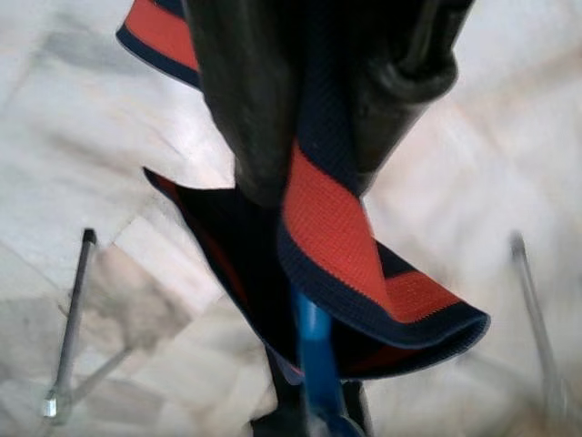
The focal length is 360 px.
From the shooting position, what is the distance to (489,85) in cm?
73.0

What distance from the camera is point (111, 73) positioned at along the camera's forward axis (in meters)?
0.693

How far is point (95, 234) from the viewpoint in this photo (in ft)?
2.852

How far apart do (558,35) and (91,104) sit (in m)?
0.922

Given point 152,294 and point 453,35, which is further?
point 152,294

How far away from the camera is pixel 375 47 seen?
71 millimetres

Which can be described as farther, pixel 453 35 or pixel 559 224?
pixel 559 224

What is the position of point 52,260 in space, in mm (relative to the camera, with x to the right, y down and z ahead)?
(-600, 91, 904)

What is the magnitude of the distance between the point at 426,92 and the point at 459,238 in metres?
0.944

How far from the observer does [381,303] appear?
0.218 feet

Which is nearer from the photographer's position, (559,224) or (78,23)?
(78,23)

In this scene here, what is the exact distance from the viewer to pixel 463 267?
970mm

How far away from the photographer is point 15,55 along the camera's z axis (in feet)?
2.210

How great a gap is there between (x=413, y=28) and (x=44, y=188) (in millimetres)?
947

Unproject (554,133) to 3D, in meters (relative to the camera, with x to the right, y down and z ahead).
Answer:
(0.587, -0.203, 0.797)

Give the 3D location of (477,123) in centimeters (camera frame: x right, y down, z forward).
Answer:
(40.3, -21.8, 77.3)

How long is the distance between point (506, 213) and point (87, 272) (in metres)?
1.048

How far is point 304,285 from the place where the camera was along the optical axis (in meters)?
0.063

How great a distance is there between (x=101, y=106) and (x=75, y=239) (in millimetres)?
347

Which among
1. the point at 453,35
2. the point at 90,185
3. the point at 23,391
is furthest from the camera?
the point at 23,391

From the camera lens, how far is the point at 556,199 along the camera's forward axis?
87.9cm

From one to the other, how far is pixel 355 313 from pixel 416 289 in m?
0.027

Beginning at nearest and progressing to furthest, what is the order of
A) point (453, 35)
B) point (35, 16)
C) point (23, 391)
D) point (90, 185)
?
point (453, 35), point (35, 16), point (90, 185), point (23, 391)
